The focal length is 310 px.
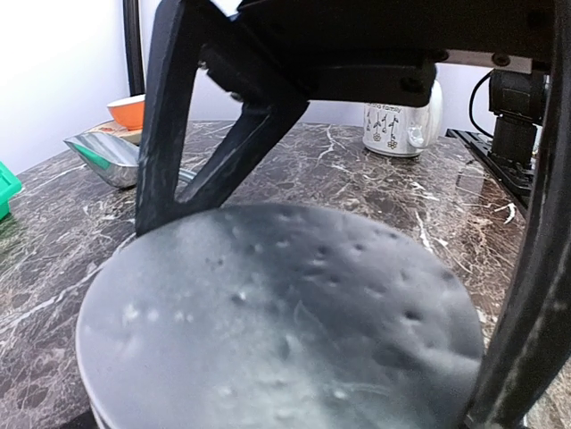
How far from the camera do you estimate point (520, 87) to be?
0.262 m

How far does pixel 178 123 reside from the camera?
0.259 feet

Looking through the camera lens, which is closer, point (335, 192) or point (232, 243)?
point (232, 243)

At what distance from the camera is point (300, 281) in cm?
6.2

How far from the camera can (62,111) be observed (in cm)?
49.0

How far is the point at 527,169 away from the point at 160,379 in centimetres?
45.2

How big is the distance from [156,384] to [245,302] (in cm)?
2.3

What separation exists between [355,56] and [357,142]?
1.180ft

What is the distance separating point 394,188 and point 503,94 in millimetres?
201

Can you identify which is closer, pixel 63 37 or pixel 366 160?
pixel 366 160

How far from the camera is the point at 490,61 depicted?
0.216 feet

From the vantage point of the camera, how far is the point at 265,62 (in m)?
0.097

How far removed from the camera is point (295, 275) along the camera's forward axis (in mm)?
64

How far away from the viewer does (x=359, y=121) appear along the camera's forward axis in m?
0.570

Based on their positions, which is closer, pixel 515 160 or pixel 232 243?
pixel 232 243

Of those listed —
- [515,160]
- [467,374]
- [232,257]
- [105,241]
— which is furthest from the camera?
[515,160]

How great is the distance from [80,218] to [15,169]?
341 mm

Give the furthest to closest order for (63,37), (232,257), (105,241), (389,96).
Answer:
1. (63,37)
2. (105,241)
3. (389,96)
4. (232,257)

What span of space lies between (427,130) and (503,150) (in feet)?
0.419

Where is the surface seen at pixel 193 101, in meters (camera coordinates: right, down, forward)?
(-0.206, -0.273, 0.683)

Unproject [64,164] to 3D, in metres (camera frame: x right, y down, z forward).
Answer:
(-0.345, -0.083, 0.407)

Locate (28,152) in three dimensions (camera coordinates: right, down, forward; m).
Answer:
(-0.466, -0.117, 0.429)

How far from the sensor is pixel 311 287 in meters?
0.060
